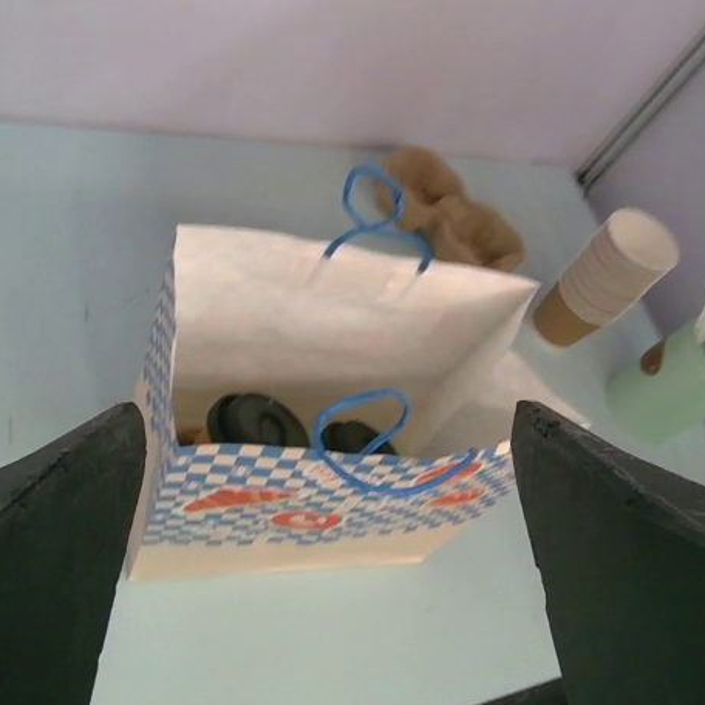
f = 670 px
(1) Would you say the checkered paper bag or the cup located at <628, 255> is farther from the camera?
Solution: the cup
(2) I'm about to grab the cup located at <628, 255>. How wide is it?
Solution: ~0.084 m
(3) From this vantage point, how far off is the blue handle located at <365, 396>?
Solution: ~0.611 m
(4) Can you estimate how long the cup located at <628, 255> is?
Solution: ~0.192 m
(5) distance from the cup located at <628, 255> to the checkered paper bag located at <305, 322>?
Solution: ~0.401 m
